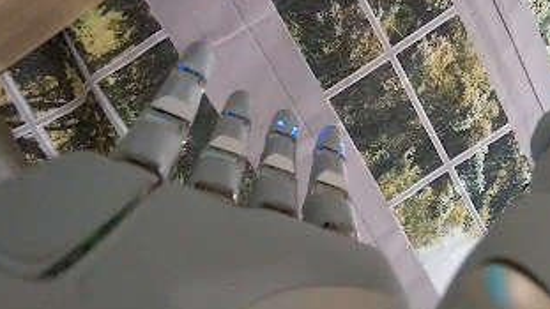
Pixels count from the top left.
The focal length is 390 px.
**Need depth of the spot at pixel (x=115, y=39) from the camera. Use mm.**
The estimated depth of the spot at pixel (x=115, y=39) from the camera is 591 mm.

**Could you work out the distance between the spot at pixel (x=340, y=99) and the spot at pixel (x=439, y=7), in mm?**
The distance separating the spot at pixel (x=340, y=99) and the spot at pixel (x=439, y=7) is roughly 197 mm.

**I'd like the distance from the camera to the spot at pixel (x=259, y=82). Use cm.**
Relative to the camera, the spot at pixel (x=259, y=82) sits at a depth of 60.2 cm.

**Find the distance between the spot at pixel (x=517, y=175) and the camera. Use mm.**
From the viewpoint of this photo, the spot at pixel (x=517, y=175) is 611 mm away.

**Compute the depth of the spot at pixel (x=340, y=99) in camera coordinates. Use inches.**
Seen from the camera, the spot at pixel (x=340, y=99) lies at a depth of 23.4 in.

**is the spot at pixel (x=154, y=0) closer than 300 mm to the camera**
No.

